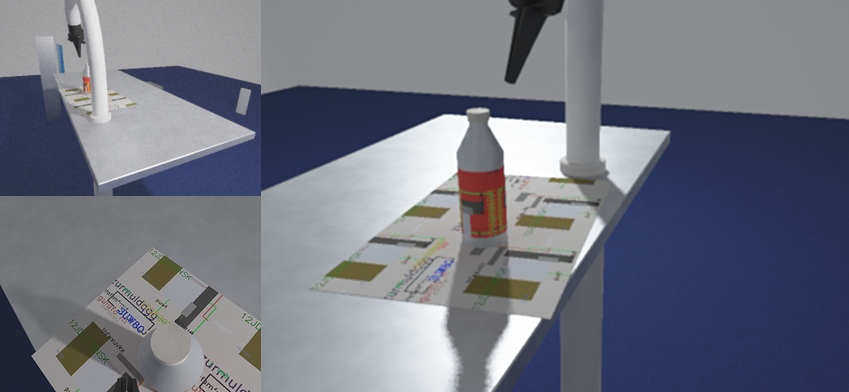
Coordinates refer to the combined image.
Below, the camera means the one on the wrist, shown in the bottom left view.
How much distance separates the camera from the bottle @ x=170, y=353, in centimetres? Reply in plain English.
The bottle @ x=170, y=353 has a depth from the camera of 16.1 cm.

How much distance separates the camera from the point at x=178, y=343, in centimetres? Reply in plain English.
The point at x=178, y=343 has a depth from the camera of 16.3 cm.

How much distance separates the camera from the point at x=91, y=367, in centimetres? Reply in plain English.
The point at x=91, y=367 has a depth from the camera of 34.8 cm.

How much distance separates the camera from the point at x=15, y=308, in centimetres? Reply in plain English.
The point at x=15, y=308 has a depth from the camera of 42.3 cm.

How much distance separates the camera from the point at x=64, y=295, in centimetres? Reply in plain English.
The point at x=64, y=295 has a depth from the camera of 41.9 cm.

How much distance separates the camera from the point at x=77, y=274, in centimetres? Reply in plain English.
The point at x=77, y=274 has a depth from the camera of 43.8 cm.

